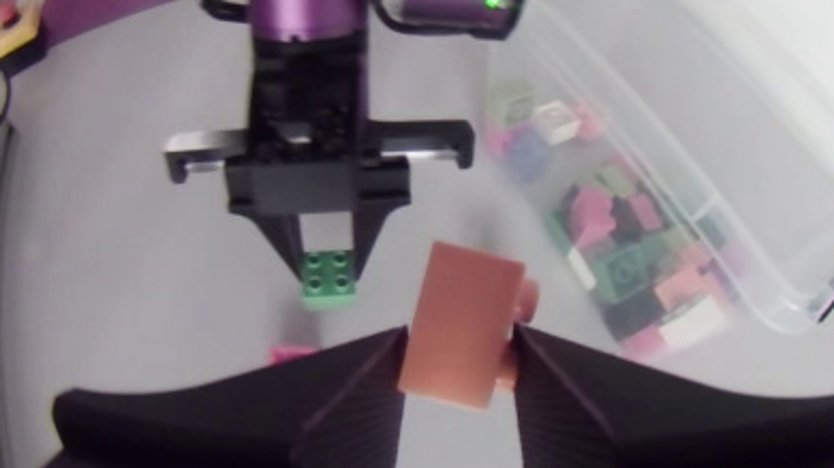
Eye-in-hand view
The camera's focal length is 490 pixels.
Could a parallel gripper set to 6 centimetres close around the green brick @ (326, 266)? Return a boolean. true
